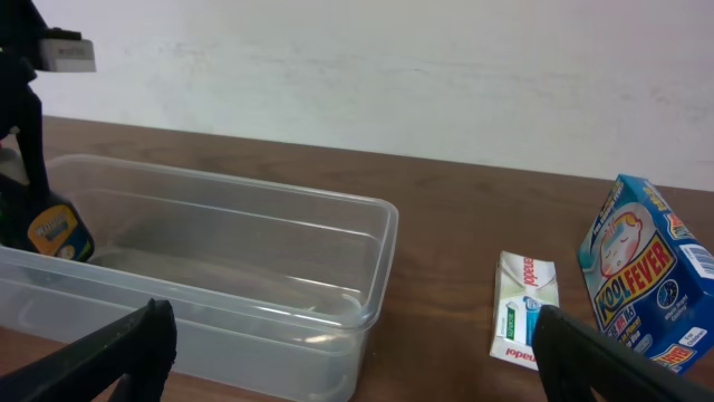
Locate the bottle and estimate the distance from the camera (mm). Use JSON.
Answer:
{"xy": [50, 228], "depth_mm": 281}

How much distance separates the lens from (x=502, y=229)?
0.443 m

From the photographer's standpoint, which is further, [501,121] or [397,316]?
[501,121]

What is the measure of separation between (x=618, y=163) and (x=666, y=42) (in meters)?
0.174

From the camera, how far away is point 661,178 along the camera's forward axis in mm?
562

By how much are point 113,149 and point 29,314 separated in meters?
0.393

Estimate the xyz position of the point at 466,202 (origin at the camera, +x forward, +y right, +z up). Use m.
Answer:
(0.496, 0.155, -0.005)

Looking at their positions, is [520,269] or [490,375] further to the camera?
[520,269]

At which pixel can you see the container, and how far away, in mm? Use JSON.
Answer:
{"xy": [379, 212], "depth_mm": 289}

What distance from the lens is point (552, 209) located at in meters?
0.493

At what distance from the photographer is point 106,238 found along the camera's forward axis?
37.4 cm

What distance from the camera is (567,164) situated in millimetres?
578

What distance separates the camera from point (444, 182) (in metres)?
0.543

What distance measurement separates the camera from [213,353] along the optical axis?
9.34 inches

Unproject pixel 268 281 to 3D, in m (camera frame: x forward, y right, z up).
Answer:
(0.346, -0.082, -0.079)

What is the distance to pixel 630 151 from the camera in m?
0.550

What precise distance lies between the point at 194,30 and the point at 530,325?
618 mm

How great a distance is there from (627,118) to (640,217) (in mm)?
308
